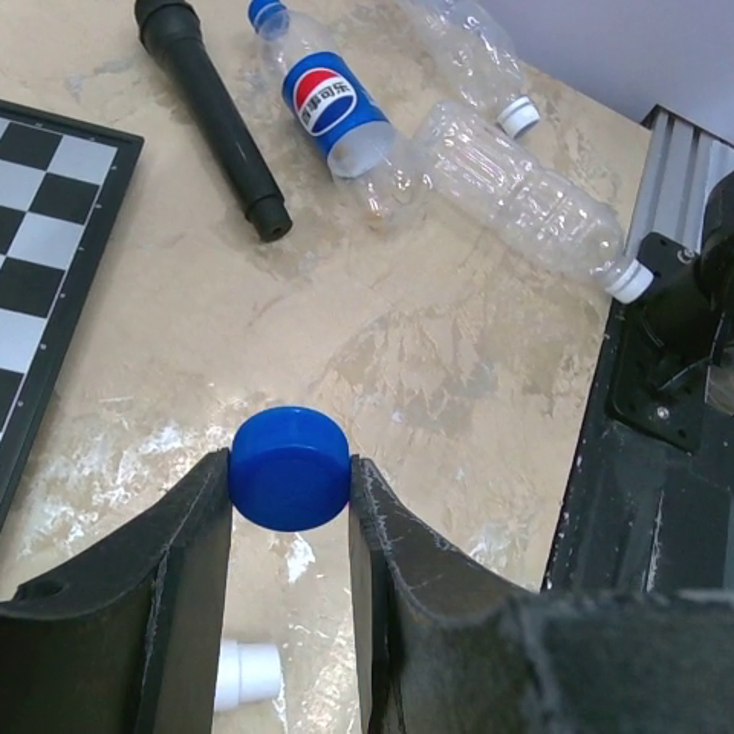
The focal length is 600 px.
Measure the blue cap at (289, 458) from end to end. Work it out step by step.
True size ≈ 3.0 cm
Endpoints: (289, 407), (289, 531)
Size in pixels = 531 - 407 = 124 px
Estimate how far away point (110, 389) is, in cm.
35.2
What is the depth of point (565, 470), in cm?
40.2
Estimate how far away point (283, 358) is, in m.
0.389
